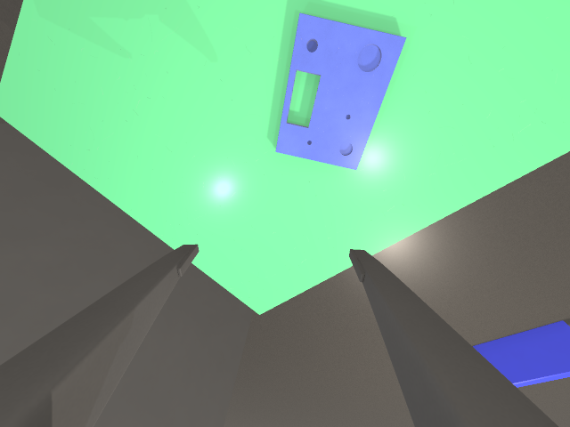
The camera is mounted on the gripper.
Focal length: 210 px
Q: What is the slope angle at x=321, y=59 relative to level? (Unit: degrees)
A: ~0°
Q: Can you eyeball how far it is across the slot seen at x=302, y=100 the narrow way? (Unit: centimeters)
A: ~3.6 centimeters
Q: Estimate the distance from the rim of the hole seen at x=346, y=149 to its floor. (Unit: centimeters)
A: ~0.5 centimeters
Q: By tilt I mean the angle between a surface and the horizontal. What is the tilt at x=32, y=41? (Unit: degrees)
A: ~0°
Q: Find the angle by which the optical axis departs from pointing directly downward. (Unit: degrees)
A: ~29°
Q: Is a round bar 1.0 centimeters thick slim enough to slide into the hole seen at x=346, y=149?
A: yes
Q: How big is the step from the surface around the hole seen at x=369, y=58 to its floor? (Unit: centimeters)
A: ~0.5 centimeters
